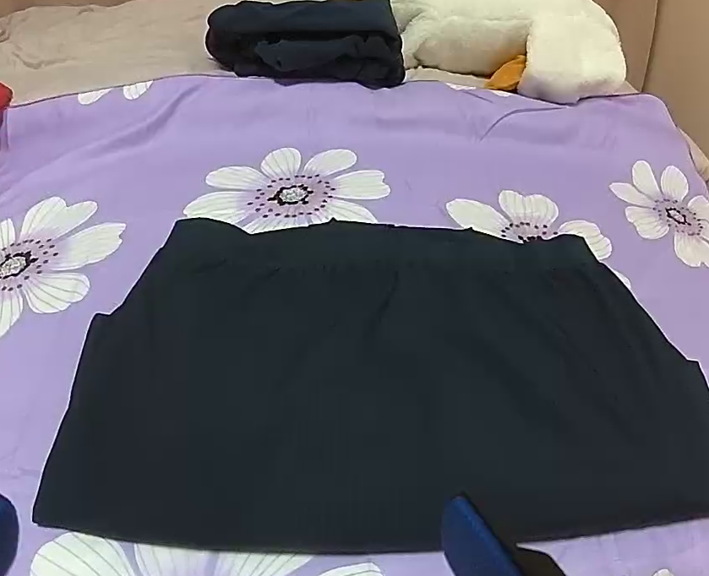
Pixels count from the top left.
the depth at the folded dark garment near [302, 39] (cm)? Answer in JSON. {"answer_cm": 73.3}
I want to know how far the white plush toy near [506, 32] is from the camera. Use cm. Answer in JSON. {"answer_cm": 80.1}
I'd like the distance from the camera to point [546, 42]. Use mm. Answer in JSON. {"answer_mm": 775}
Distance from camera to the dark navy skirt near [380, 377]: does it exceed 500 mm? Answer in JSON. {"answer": false}
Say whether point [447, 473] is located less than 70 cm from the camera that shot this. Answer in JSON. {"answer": true}
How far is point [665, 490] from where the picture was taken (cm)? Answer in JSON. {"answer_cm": 33.2}
